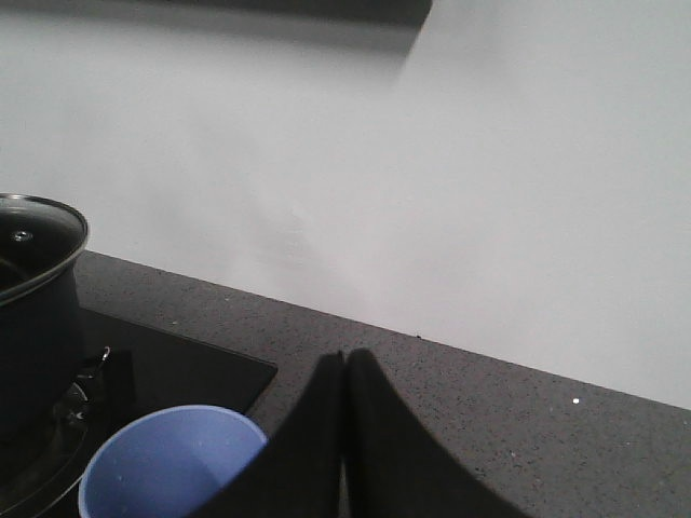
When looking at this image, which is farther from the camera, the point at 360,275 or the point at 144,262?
the point at 144,262

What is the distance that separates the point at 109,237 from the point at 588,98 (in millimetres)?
521

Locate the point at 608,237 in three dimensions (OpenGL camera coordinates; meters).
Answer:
(0.210, 0.008, -0.432)

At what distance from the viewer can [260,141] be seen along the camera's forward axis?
0.509 metres

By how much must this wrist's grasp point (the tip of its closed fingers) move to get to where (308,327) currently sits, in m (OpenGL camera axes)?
(-0.042, -0.048, -0.412)

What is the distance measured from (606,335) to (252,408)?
306mm

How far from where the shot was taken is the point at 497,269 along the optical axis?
478 millimetres

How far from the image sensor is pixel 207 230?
56.9cm

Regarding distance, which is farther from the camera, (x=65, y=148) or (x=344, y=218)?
(x=65, y=148)

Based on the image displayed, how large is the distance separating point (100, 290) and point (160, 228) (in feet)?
0.294

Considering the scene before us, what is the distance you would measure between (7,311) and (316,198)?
28.9 centimetres

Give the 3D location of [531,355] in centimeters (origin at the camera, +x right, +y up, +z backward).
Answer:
(16.9, -10.0, -49.2)

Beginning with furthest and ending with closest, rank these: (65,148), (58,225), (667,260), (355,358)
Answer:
(65,148)
(667,260)
(58,225)
(355,358)

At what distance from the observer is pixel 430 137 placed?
0.456 m

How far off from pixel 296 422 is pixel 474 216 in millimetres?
406

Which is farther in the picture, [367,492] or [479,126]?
[479,126]

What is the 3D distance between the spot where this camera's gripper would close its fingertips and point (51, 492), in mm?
310

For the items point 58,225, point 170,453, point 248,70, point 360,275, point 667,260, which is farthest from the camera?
point 360,275

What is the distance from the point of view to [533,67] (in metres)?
0.409

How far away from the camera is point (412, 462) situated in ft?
0.236

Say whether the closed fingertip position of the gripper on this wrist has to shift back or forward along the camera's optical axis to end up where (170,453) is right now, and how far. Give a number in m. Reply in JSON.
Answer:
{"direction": "forward", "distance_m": 0.160}

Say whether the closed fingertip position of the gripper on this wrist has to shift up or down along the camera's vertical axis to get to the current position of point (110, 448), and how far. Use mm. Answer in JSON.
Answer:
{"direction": "down", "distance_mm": 63}

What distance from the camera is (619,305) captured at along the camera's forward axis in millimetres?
447

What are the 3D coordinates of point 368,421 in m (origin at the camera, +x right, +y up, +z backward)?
(0.003, -0.027, -0.083)

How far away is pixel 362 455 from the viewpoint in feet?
0.250

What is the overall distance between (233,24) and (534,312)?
37.5 cm

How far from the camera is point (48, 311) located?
30.5 centimetres
